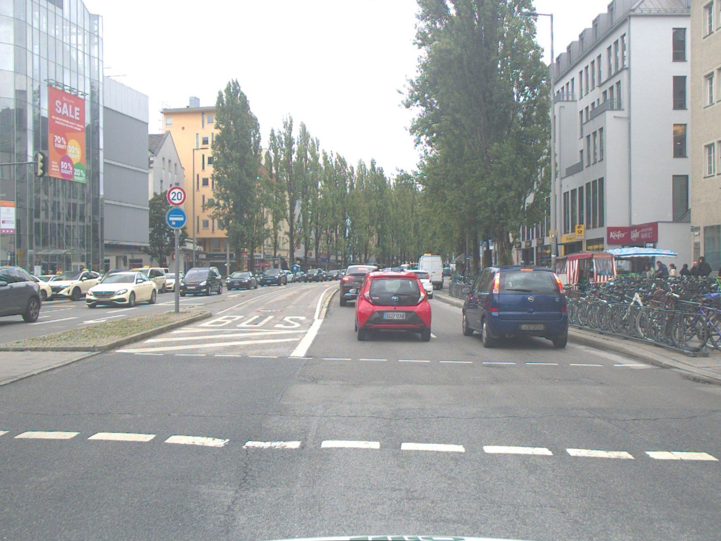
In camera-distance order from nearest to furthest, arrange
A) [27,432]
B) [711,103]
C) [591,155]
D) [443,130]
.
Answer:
[27,432] < [711,103] < [443,130] < [591,155]

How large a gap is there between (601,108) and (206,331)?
150 ft

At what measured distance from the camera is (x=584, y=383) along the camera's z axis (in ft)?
32.9

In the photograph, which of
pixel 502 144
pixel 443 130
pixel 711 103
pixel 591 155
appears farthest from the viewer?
pixel 591 155

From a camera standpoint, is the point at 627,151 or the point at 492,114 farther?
the point at 627,151

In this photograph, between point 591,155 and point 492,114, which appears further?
point 591,155

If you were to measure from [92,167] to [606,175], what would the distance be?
42.3 m

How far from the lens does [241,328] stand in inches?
740

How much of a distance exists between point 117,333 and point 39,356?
294cm

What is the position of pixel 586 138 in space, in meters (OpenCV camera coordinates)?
(18.13, -10.05, 58.05)

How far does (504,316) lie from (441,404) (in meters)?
5.92

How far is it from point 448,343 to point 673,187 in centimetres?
4391

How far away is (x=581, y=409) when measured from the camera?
8.16 metres

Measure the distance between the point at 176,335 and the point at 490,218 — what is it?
3788cm

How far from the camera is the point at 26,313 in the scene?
22.0 metres

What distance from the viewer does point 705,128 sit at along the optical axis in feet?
139

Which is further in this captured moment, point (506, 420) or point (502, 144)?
point (502, 144)

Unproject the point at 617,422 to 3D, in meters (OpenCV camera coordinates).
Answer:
(2.62, 1.47, 7.39)

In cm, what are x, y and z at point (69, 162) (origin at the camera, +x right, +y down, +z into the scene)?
(-2372, -834, 5947)

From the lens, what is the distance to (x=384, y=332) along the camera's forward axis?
15.7 m

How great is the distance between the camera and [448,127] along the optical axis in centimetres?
5198

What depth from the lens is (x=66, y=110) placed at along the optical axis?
5910cm

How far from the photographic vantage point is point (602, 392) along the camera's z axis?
915cm
